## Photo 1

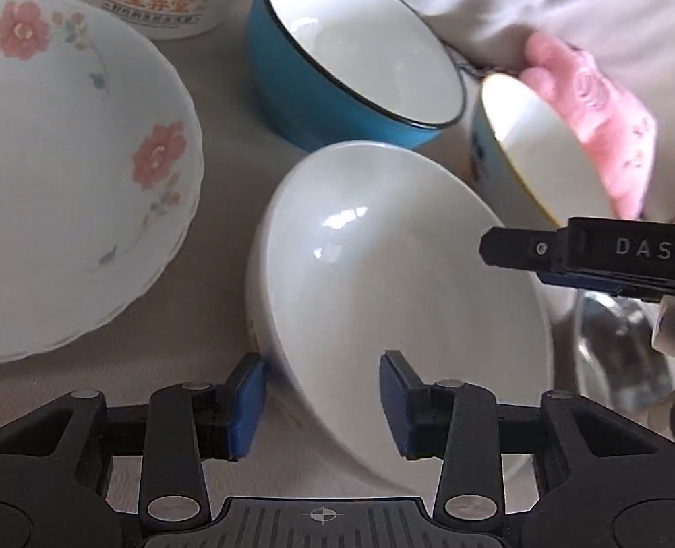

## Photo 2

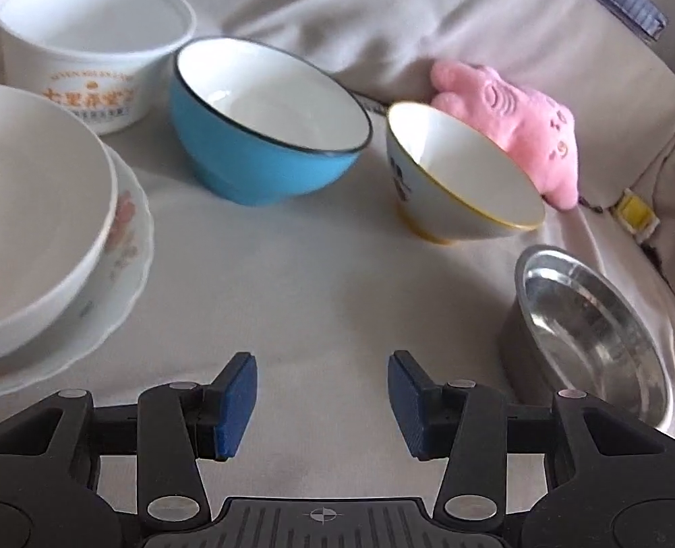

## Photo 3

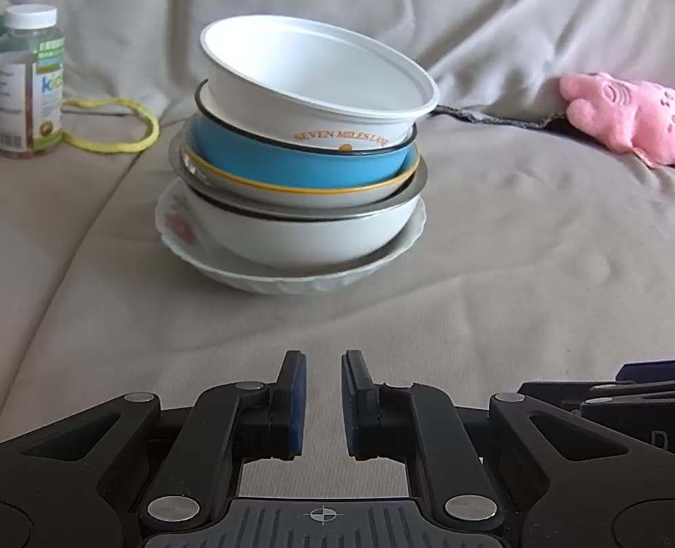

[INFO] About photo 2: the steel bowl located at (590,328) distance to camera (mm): 390
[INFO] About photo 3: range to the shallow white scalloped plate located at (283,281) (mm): 296
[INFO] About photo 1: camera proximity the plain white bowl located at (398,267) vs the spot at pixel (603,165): plain white bowl located at (398,267)
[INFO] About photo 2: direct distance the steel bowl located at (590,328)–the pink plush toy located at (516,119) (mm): 283
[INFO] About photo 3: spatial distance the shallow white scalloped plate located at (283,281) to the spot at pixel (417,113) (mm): 124
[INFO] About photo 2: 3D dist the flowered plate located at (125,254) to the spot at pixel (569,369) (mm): 335
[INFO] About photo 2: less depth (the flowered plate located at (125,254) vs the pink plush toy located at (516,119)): flowered plate
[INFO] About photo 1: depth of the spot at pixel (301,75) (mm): 227
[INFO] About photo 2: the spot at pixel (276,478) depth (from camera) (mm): 218
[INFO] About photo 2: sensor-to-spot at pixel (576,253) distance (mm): 530
